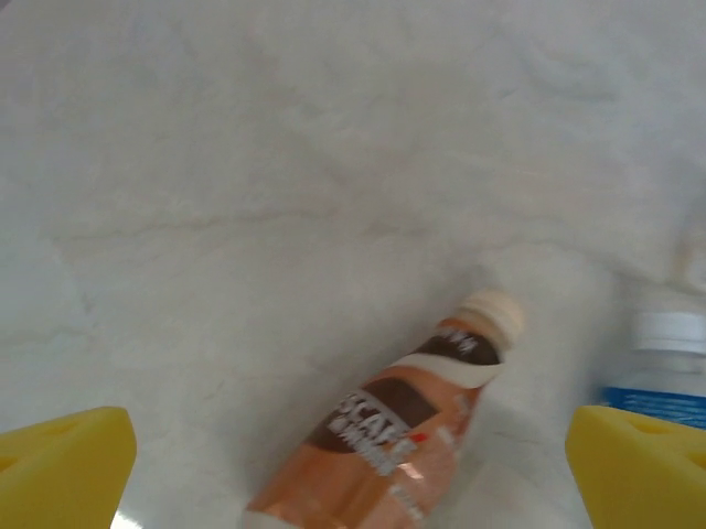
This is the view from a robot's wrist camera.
(1) How much distance separates the camera from the blue-labelled bottle at x=660, y=369?
(A) 21.9 centimetres
(B) 35.1 centimetres
(C) 56.3 centimetres
Solution: A
(2) distance camera pixel x=105, y=453
(A) 14.8 centimetres
(B) 4.6 centimetres
(C) 26.3 centimetres
(D) 8.3 centimetres
Solution: D
(3) Let me know the depth of pixel x=334, y=357.
(A) 11.8 centimetres
(B) 22.7 centimetres
(C) 6.1 centimetres
(D) 3.2 centimetres
Solution: B
(4) At what distance from the camera does pixel x=629, y=192 appear?
(A) 13.0 centimetres
(B) 28.1 centimetres
Solution: B
(5) Distance of pixel x=105, y=453 relative to the blue-labelled bottle at x=660, y=369?
(A) 24.9 centimetres
(B) 12.8 centimetres
Solution: A
